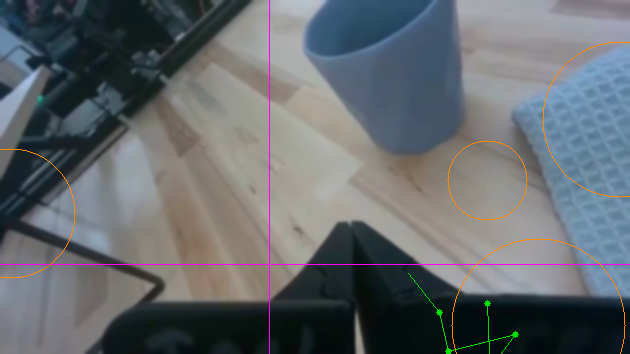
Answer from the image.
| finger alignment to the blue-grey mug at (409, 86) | 4cm right; 4cm up. |
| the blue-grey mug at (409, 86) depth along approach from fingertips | 9cm. |
